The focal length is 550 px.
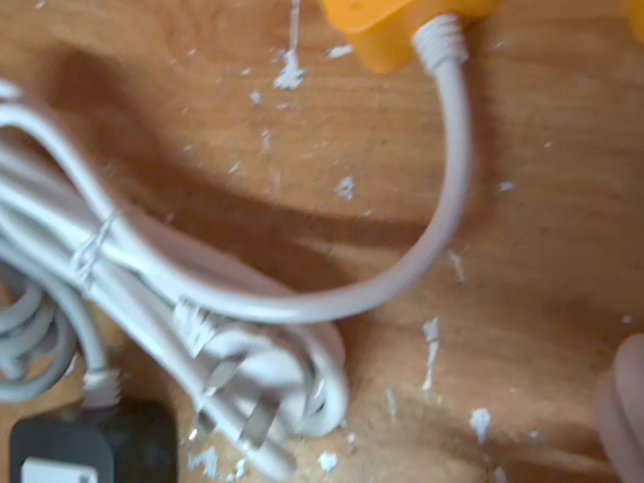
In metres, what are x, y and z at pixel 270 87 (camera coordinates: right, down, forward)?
(-0.019, -0.051, 0.198)

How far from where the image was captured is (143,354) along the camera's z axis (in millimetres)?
214

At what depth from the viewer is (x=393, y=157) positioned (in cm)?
17.9

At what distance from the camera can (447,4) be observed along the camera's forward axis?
0.513 ft

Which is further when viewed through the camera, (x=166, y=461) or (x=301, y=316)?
(x=166, y=461)

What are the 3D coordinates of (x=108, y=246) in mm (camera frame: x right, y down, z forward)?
(-70, 2, 180)

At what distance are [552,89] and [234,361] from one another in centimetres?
11.8

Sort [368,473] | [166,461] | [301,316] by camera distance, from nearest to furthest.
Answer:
[301,316] → [368,473] → [166,461]

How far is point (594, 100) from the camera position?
157mm

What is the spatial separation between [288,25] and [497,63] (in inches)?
2.90

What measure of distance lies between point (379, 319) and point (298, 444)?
50 millimetres

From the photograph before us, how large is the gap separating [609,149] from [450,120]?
0.045 m

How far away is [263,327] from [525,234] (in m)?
0.081

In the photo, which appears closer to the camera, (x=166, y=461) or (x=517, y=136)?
(x=517, y=136)

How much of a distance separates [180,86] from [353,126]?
74mm

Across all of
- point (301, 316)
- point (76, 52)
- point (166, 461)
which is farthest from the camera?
point (76, 52)

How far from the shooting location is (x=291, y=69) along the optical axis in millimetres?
195

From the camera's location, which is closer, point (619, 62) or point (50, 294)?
point (619, 62)

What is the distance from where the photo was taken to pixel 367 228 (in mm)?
181

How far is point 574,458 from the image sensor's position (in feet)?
0.501

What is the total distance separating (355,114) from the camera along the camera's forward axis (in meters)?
0.185

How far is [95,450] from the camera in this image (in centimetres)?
17.9

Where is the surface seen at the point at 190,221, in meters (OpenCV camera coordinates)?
(-0.050, -0.007, 0.208)
